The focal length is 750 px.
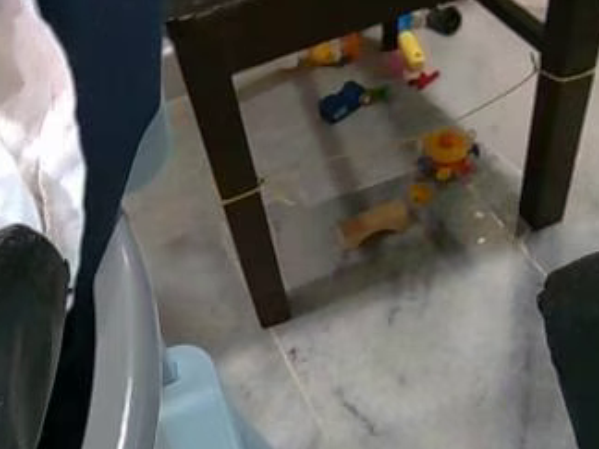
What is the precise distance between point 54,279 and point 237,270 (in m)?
0.837

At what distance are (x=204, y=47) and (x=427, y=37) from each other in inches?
26.28

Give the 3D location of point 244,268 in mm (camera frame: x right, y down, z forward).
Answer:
(-59, 49, 803)

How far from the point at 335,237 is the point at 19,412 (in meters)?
0.869

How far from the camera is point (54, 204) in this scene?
0.198 m

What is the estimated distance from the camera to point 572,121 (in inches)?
31.71

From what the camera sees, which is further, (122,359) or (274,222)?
(274,222)

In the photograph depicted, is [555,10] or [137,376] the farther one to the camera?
[555,10]

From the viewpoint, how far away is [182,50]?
57.3 cm

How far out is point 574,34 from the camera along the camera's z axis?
2.323ft

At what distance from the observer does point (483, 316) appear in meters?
0.855

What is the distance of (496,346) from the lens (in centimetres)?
83.1

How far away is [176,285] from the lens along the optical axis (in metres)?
0.928

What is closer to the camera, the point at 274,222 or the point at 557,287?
the point at 557,287

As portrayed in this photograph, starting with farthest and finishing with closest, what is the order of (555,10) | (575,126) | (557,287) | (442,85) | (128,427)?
(442,85) → (575,126) → (555,10) → (128,427) → (557,287)

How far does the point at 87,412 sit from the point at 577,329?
0.134 metres

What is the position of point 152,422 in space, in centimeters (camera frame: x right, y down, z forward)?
(-3.7, 5.0, 18.2)

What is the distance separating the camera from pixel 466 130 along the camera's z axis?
3.394 ft

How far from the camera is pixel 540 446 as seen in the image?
29.69 inches

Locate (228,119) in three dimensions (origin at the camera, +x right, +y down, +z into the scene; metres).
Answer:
(-0.061, -0.089, 0.637)

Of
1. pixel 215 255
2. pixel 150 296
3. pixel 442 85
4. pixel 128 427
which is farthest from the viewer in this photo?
pixel 442 85

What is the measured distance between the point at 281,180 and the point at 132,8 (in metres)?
0.768

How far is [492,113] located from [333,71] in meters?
0.248
